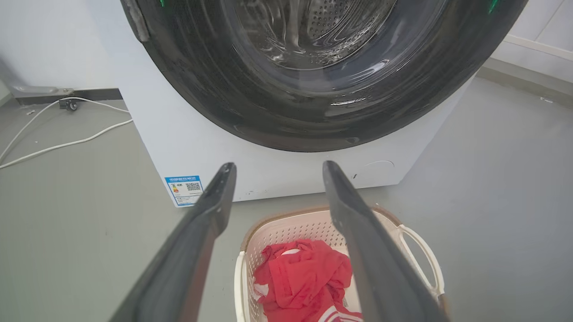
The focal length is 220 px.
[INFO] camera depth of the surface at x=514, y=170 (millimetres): 744
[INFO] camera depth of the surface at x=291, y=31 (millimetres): 342
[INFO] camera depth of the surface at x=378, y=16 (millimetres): 343
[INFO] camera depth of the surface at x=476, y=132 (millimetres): 885
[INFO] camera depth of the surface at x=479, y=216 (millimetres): 601
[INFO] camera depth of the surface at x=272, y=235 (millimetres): 429
